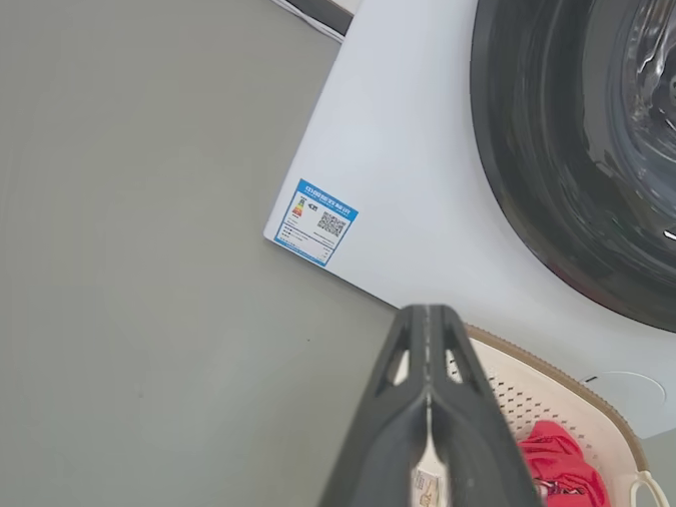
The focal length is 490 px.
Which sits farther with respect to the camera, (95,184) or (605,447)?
(95,184)

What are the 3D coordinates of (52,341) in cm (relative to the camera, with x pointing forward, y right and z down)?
(48.0, -25.1, 7.8)

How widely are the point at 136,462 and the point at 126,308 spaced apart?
14.8 centimetres

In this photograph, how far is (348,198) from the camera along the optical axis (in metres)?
0.493

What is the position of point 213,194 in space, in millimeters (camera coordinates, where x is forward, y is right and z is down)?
(627, -148, -72)

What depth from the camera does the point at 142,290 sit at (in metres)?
0.533

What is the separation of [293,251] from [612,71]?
38.5cm

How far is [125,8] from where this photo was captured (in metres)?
0.769

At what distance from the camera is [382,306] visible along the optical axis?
612 mm

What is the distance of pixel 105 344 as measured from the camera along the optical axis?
1.615 ft

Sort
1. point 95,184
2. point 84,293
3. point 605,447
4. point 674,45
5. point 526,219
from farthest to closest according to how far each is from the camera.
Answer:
point 95,184 > point 84,293 > point 605,447 > point 526,219 > point 674,45

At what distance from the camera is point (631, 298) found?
40.2 centimetres

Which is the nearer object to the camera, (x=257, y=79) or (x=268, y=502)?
(x=268, y=502)

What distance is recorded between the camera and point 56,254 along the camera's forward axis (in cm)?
52.7

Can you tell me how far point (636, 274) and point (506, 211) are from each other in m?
0.130

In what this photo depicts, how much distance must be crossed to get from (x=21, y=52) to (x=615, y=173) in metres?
0.699

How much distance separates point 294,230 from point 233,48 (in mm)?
403

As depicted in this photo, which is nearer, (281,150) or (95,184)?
(95,184)

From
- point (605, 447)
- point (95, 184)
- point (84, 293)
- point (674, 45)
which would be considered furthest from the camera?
point (95, 184)

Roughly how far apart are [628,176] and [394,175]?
20.4 cm

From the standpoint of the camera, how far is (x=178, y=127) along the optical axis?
669 mm

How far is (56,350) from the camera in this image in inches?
18.77

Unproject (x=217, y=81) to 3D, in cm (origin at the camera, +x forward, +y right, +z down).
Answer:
(74.4, -17.2, -25.1)
